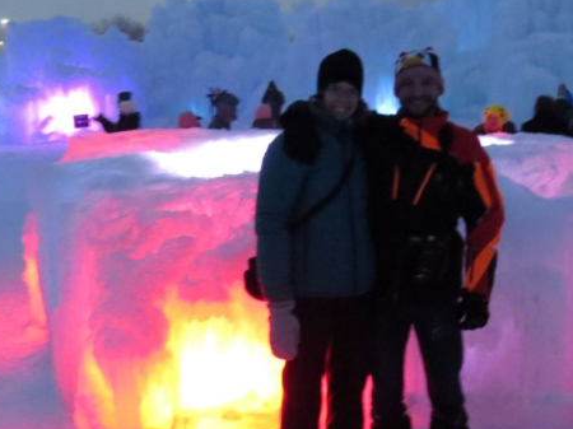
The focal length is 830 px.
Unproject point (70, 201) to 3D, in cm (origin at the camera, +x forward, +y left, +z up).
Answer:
(482, 123, 8)

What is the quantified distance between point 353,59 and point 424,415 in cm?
200

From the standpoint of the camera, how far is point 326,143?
10.5ft

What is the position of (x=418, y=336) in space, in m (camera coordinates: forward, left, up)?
(3.34, -0.53, -0.49)

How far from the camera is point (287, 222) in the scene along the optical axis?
3.17 meters

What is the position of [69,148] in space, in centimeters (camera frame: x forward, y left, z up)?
(750, 193, 60)

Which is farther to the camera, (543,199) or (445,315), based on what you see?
(543,199)

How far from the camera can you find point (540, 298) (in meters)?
4.19

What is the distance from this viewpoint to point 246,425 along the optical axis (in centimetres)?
425

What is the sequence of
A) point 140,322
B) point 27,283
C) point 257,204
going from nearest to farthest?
point 257,204
point 140,322
point 27,283

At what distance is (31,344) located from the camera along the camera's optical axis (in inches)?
249

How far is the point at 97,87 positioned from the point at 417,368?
3186 centimetres

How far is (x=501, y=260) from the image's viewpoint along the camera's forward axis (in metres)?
4.23

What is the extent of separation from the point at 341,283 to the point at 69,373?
216cm

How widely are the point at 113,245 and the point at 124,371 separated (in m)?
0.64

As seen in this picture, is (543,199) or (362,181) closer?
(362,181)

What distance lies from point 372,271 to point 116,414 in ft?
5.20

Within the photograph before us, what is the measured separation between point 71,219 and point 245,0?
112ft

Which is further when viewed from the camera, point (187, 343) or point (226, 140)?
point (226, 140)

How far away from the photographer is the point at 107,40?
1397 inches

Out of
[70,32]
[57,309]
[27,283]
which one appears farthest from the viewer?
[70,32]

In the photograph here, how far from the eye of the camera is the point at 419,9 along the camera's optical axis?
118ft

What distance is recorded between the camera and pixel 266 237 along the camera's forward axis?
3138mm
